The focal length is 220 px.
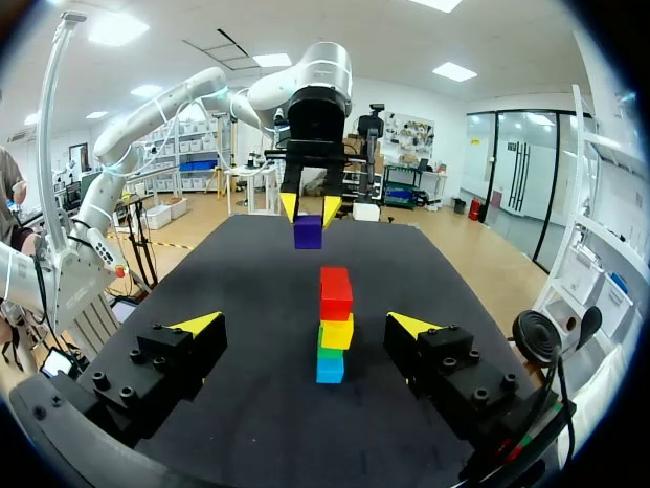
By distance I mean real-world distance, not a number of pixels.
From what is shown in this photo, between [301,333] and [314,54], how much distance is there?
1.569 ft

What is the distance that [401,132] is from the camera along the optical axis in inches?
158.44

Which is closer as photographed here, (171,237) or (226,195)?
(171,237)

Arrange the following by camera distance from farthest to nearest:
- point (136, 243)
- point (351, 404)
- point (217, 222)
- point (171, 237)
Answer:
point (217, 222)
point (171, 237)
point (136, 243)
point (351, 404)

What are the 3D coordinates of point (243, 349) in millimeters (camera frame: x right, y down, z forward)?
(-111, 147, 266)

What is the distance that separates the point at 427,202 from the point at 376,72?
2.83 m

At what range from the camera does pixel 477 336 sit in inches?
11.62

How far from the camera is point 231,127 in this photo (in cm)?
384.1

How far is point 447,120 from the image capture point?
3.82 meters

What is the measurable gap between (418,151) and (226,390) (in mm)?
4995

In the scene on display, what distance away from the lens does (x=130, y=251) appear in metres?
1.77

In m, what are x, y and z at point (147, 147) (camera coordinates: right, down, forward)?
(-2.983, -1.632, 2.561)

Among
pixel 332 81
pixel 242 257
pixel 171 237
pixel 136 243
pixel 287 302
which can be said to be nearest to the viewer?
pixel 332 81

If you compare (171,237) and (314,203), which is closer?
(171,237)

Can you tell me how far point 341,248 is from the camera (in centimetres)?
57.7

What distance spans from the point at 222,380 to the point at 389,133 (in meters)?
4.79

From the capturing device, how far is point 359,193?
270.9 cm

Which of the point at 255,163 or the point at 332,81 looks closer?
the point at 332,81

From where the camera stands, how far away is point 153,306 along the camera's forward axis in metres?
0.30

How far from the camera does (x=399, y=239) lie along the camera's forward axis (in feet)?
2.17

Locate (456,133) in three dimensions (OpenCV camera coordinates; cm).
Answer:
(303.0, -246.4, 390.7)

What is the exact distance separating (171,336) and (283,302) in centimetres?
31.2

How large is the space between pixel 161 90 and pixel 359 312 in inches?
222.68
